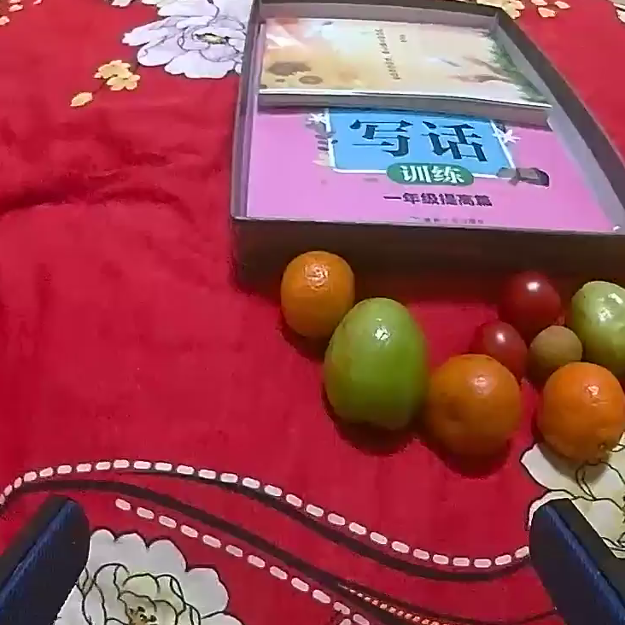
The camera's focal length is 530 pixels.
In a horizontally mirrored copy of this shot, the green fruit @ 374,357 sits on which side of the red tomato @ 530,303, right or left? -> right
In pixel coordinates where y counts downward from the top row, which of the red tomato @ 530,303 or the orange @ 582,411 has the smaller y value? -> the red tomato
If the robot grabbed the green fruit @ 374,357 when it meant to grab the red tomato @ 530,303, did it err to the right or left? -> left
